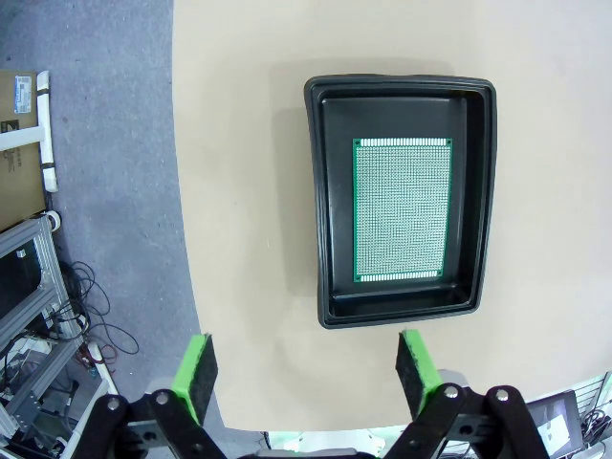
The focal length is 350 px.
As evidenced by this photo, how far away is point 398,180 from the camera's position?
10.24 inches

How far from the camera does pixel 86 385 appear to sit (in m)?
1.529

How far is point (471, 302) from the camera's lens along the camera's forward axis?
0.269 m

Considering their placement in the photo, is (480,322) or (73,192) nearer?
(480,322)

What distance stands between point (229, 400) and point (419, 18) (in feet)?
1.344

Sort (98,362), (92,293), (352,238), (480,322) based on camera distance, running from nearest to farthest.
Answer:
(352,238)
(480,322)
(92,293)
(98,362)

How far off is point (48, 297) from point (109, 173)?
0.561 metres

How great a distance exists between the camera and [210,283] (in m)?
0.293

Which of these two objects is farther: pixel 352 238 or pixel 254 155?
pixel 352 238

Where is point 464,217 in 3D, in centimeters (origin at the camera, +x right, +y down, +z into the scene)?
(13.2, -1.3, 26.6)

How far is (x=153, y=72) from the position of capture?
1024 millimetres

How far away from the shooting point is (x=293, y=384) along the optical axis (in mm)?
336

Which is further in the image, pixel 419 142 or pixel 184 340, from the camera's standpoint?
pixel 184 340

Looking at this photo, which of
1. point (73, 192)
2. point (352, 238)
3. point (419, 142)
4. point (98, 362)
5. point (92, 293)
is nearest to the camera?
point (419, 142)

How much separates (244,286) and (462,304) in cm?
19.0

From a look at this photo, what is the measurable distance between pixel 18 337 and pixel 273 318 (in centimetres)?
149.5

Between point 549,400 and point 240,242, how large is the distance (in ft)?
2.419

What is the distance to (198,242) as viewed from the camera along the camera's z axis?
280 millimetres

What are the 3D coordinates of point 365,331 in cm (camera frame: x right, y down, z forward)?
(5.6, 9.2, 31.2)

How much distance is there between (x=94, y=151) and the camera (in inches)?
44.04

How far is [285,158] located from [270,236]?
0.065 metres

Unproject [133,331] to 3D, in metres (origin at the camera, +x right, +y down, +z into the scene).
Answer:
(-0.791, 0.449, 1.398)

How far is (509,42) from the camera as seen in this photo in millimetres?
220
